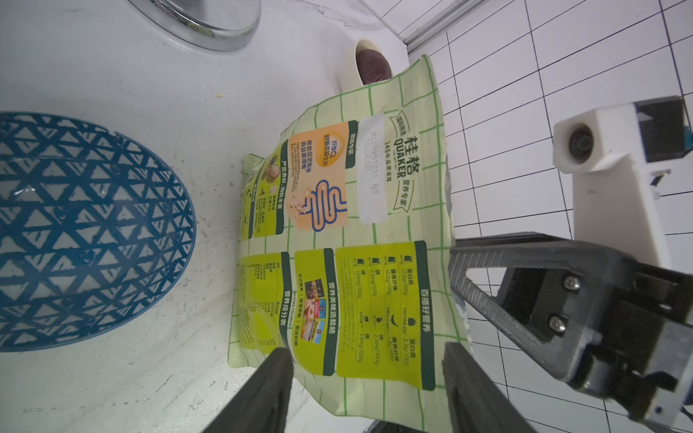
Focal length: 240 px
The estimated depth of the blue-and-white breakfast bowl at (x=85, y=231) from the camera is 17 centimetres.
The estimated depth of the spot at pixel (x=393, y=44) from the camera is 60 centimetres.
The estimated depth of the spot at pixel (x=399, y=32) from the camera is 63 centimetres.
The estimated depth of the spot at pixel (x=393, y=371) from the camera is 13 centimetres.
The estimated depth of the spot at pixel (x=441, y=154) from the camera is 13 centimetres.
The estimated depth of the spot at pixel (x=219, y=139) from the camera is 25 centimetres.
